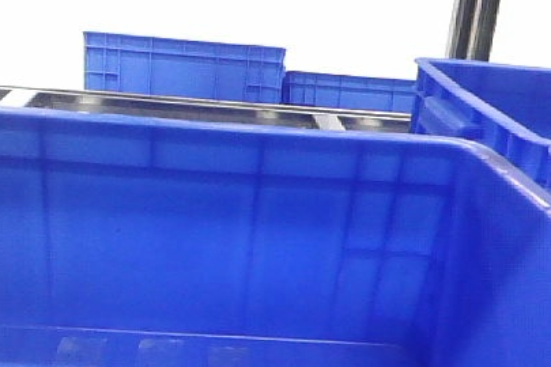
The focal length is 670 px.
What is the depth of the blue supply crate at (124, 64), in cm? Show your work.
Real span ≈ 42.2 cm
Edge pixels: (86, 60), (282, 76)
Span in pixels = √((282 - 86)² + (76 - 60)²) = 197 px
Distance = focal length × real span / span in pixels = 670 × 42.2 / 197 = 143.5 cm
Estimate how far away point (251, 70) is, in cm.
146.7
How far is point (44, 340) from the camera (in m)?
0.47
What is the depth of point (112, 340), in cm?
47.7
